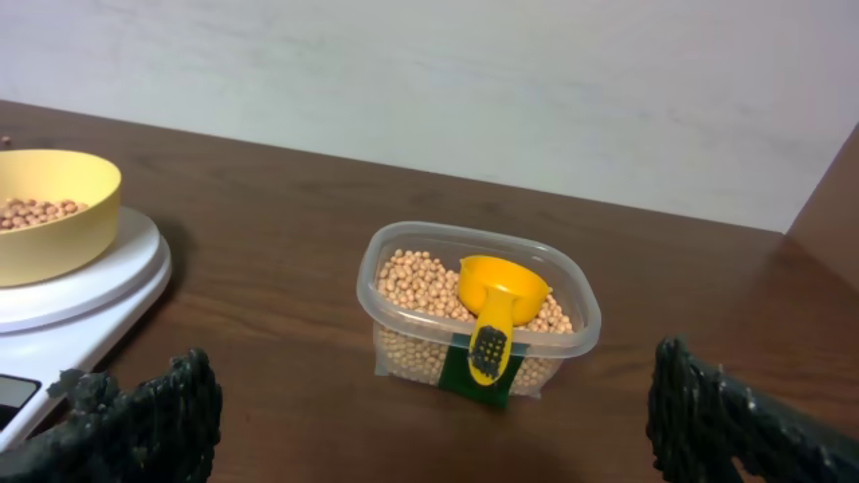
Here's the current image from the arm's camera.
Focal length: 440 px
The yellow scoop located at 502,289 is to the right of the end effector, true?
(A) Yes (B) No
(A)
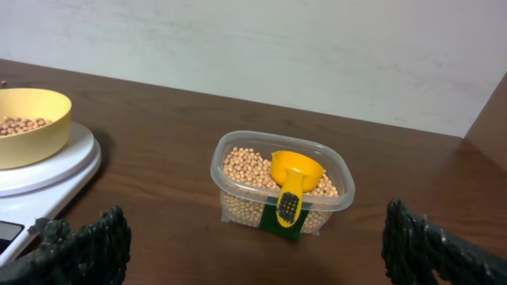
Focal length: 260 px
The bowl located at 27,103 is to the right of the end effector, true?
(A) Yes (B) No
(B)
